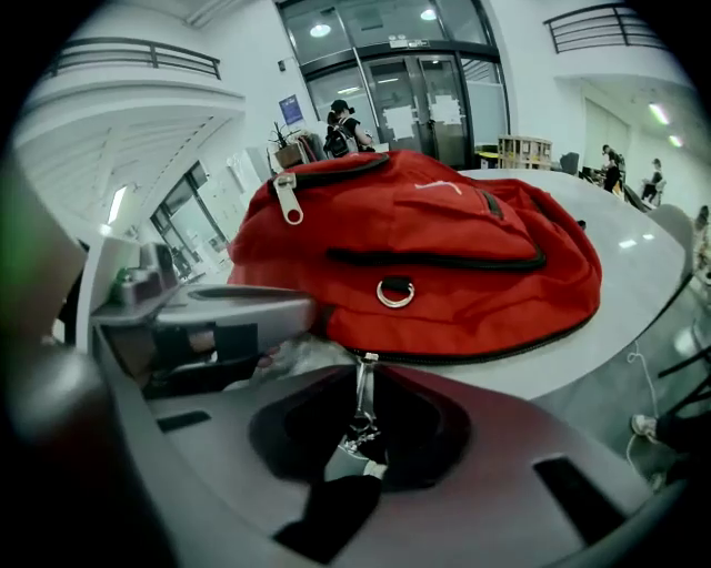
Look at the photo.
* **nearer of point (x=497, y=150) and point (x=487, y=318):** point (x=487, y=318)
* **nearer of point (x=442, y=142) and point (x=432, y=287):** point (x=432, y=287)
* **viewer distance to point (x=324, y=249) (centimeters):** 13.8
